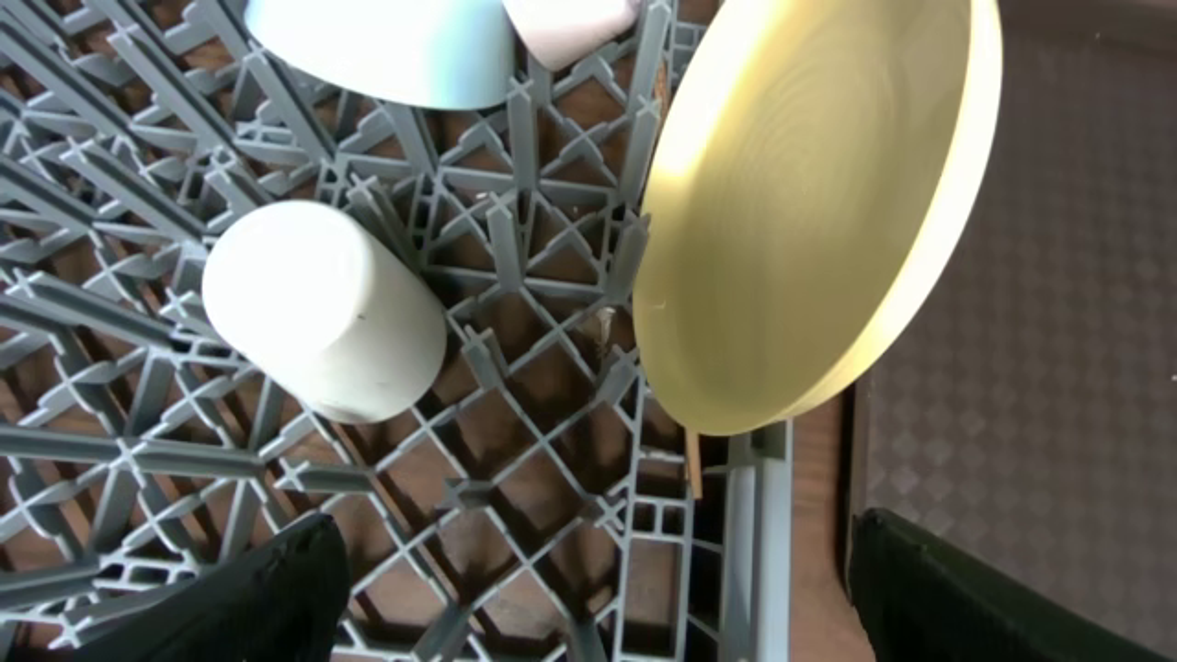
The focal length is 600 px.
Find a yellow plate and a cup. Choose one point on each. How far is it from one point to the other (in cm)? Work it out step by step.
Yellow plate: at (822, 155), depth ≈ 20.8 cm
Cup: at (320, 306), depth ≈ 19.5 cm
Difference in the image plane ≈ 17.8 cm
Depth difference = 20.8 - 19.5 = 1.3 cm
Distance = √(difference in the image plane² + depth difference²) = √(17.8² + 1.3²) = 17.8 cm
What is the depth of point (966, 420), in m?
0.31
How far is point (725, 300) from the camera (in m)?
0.24
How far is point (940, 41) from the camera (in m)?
0.16
